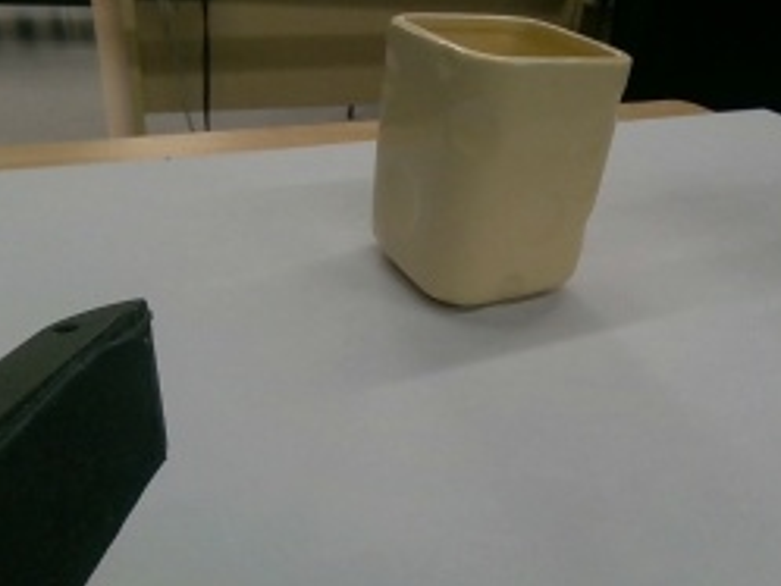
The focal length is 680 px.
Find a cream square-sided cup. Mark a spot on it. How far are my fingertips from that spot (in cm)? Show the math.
Where the fingertips would meet: at (487, 328), depth ≈ 11.2 cm
Cream square-sided cup: at (503, 86), depth ≈ 24.8 cm
Forward = object depth - fingertip depth = 24.8 - 11.2 = 13.6 cm
Right of the fingertips ≈ 1.8 cm
Down from the fingertips ≈ -8.6 cm
Distance = √(forward² + right² + down²) = √(13.6² + 1.8² + (-8.6)²) = 16.2 cm
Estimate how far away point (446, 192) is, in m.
0.276
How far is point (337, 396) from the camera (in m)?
0.252
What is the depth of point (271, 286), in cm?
31.1
